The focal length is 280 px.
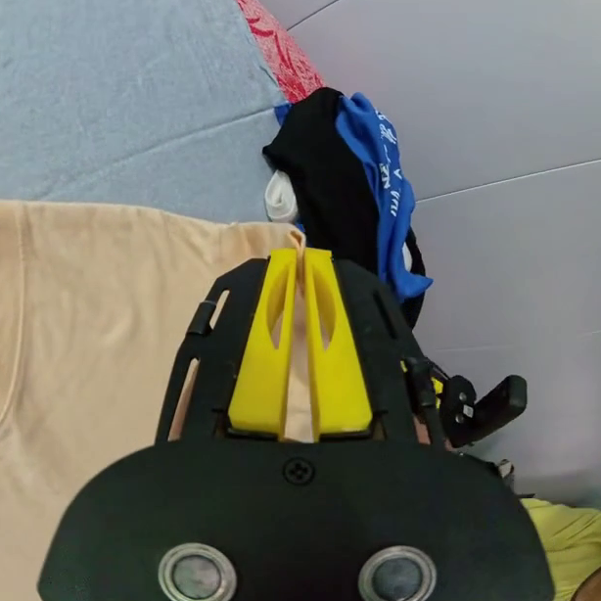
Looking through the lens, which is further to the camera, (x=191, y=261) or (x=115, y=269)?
(x=191, y=261)

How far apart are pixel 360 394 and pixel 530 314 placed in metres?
1.110

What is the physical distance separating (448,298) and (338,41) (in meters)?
0.930

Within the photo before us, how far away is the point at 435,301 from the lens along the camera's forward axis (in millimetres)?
970

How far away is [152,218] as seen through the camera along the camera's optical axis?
9.54 inches

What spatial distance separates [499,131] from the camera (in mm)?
532

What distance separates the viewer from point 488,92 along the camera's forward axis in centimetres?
48.1

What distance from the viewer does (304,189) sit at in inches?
14.27

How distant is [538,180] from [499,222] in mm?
178

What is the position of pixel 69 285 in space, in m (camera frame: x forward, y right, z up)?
(0.182, -0.193, 0.005)

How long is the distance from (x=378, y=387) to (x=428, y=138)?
0.815 m

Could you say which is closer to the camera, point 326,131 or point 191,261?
point 191,261

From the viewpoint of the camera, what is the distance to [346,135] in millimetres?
401

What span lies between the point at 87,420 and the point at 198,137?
33.1 cm

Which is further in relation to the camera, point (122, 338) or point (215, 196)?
point (215, 196)

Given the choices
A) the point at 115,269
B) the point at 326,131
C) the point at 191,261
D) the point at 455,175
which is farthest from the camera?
the point at 455,175

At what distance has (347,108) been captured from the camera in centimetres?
40.1

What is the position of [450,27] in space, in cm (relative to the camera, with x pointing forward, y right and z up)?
(41.1, 40.1, 67.9)

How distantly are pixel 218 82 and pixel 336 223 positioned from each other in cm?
27.8

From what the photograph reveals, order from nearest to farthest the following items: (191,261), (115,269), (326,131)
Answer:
(115,269) < (191,261) < (326,131)

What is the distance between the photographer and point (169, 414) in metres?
0.066

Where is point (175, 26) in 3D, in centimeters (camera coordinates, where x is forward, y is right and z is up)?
(24.0, -18.4, 38.3)

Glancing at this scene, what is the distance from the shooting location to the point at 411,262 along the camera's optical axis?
0.516 m
